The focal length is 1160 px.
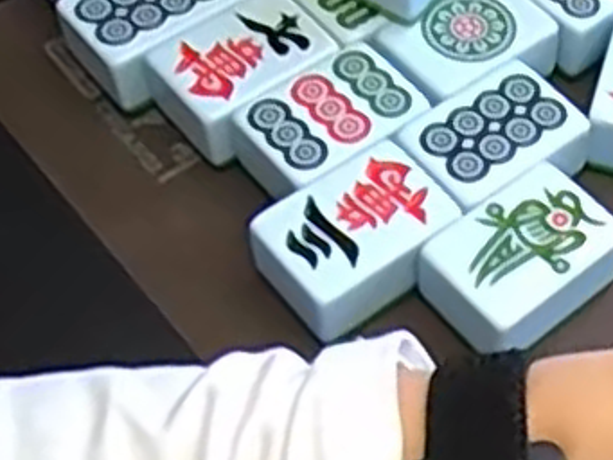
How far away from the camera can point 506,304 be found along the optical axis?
0.319m

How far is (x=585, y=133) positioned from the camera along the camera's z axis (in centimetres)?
35.4

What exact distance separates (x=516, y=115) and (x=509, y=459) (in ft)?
0.513

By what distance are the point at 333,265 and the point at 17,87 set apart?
0.452 ft

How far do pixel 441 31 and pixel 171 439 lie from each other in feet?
0.597

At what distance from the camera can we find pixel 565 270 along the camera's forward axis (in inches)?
12.72

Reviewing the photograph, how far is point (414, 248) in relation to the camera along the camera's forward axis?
0.334 metres

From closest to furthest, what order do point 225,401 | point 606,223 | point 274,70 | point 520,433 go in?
point 520,433, point 225,401, point 606,223, point 274,70

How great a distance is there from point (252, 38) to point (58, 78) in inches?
2.82

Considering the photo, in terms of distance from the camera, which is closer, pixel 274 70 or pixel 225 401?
pixel 225 401

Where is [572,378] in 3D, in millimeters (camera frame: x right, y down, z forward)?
(55, 31, 235)

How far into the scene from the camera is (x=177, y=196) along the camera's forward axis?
1.257ft

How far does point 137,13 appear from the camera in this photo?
0.390 m

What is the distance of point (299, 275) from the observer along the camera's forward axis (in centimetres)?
32.9

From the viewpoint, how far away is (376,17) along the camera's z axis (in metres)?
0.383

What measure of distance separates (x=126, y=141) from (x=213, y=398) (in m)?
0.156

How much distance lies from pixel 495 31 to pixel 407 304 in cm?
9.8

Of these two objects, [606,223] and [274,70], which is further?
[274,70]

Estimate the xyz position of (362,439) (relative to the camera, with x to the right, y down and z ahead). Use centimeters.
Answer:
(1.2, 4.2, 23.8)

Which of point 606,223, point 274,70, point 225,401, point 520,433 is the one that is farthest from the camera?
point 274,70

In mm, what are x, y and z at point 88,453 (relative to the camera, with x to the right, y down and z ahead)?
(-44, 46, 254)

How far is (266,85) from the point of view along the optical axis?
0.369 metres

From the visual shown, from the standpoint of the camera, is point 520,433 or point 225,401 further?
point 225,401
